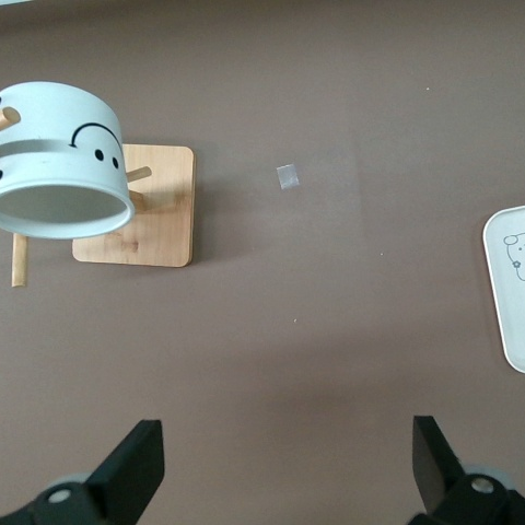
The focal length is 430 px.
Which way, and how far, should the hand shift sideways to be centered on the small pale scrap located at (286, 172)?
left: 3.2 cm
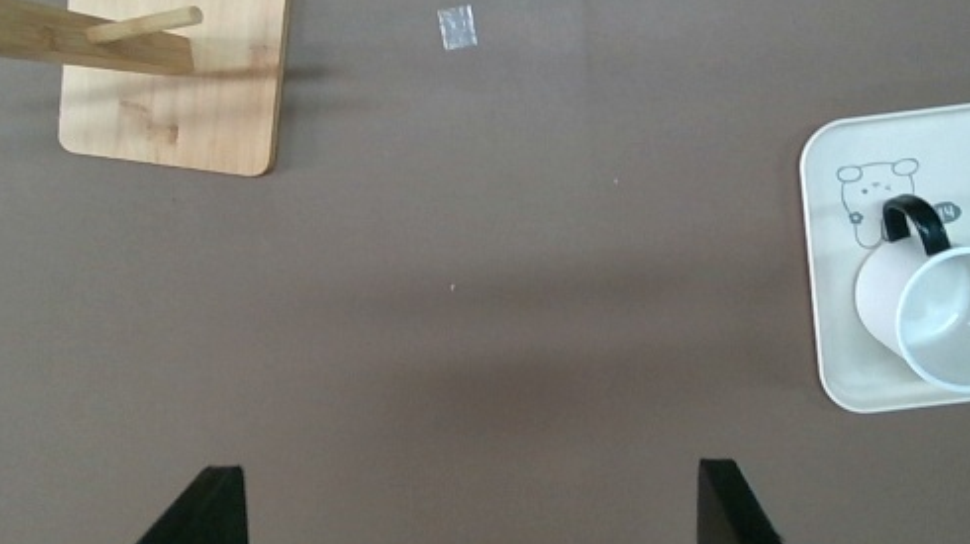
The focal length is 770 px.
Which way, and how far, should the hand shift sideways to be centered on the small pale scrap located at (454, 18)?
left: 4.2 cm
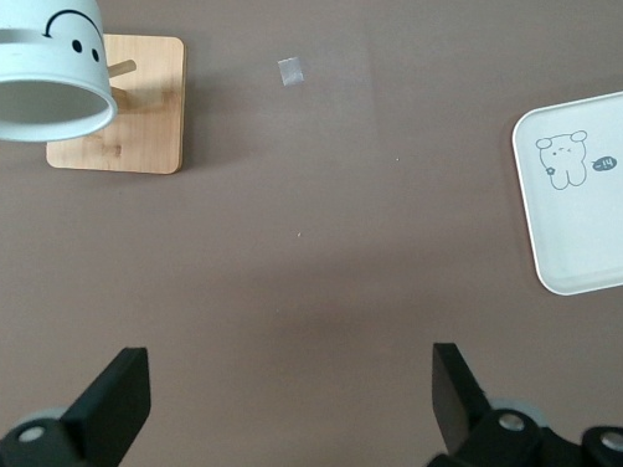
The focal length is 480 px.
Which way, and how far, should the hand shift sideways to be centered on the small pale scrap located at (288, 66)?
left: 3.2 cm
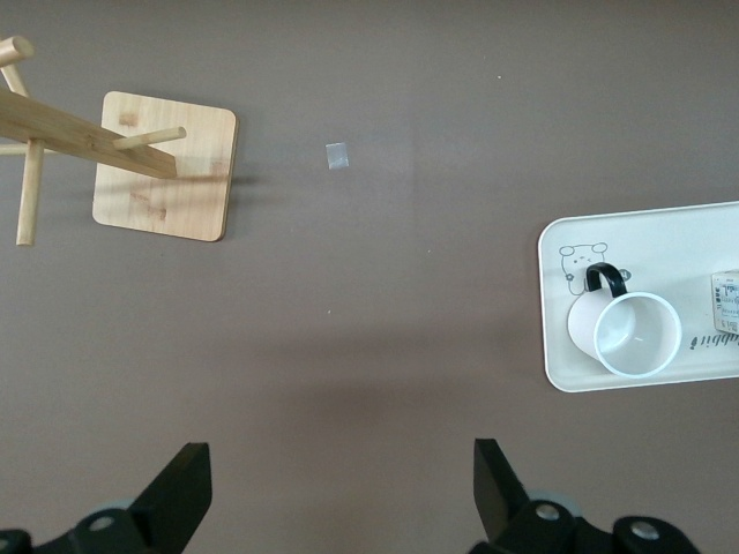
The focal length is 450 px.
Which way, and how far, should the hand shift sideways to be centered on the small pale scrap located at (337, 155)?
left: 3.4 cm
